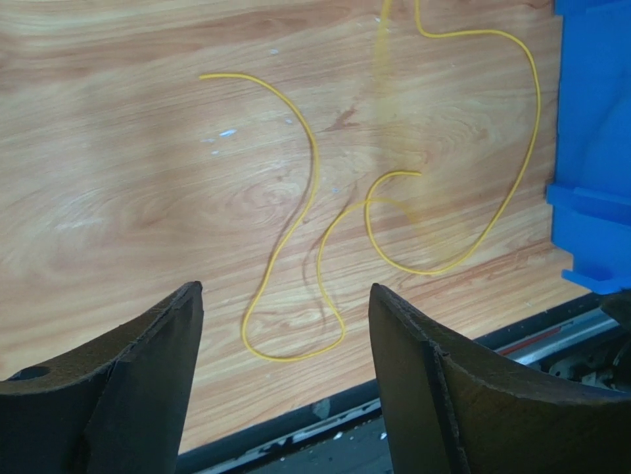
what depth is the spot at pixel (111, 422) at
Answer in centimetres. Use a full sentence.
The z-distance from the camera to the spot at pixel (111, 422) is 7.0 cm.

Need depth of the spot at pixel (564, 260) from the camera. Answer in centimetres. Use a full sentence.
The spot at pixel (564, 260) has a depth from the camera of 38.3 cm.

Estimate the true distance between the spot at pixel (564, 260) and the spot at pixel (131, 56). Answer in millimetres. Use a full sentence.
The spot at pixel (564, 260) and the spot at pixel (131, 56) are 372 mm apart.

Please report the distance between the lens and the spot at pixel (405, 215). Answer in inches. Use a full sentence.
Relative to the camera, the spot at pixel (405, 215) sits at a depth of 12.3 in.

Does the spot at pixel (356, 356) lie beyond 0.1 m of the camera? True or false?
True

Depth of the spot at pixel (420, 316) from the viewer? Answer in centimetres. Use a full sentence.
Seen from the camera, the spot at pixel (420, 316) lies at a depth of 11.3 cm.

